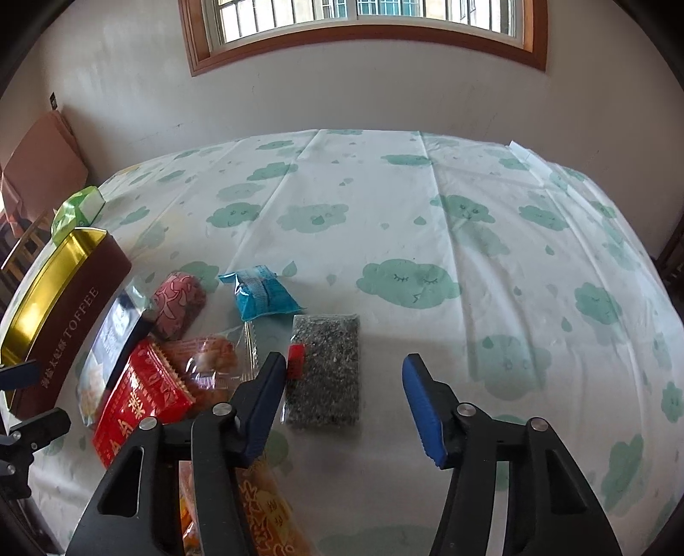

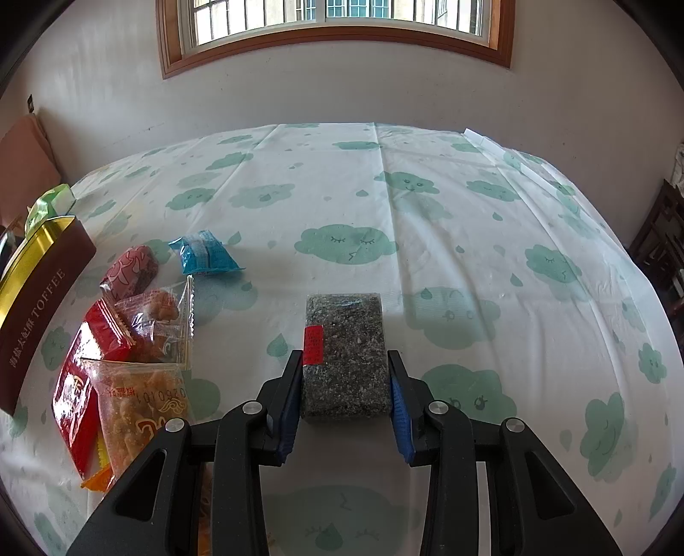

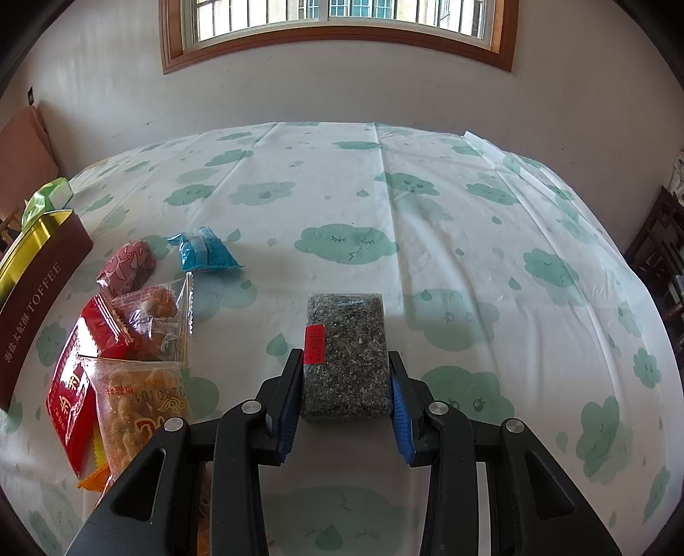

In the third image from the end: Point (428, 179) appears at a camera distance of 27.9 centimetres.
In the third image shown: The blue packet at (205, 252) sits 15.0 centimetres from the camera.
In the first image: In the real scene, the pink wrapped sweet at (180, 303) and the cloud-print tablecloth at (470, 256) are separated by 22.5 centimetres, point to point.
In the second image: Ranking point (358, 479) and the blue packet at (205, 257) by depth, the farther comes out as the blue packet at (205, 257).
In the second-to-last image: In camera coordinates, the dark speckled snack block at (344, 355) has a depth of 10.6 centimetres.
